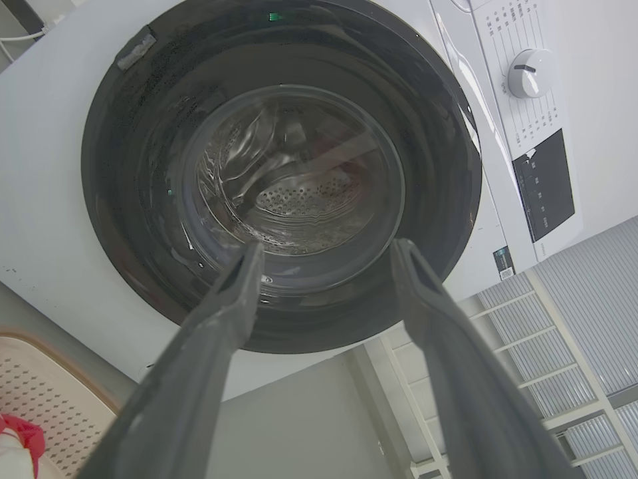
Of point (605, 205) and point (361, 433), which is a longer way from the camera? Point (361, 433), by depth.
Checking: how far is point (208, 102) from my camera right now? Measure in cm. Approximately 38.0 cm.
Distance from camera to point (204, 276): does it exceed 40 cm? yes
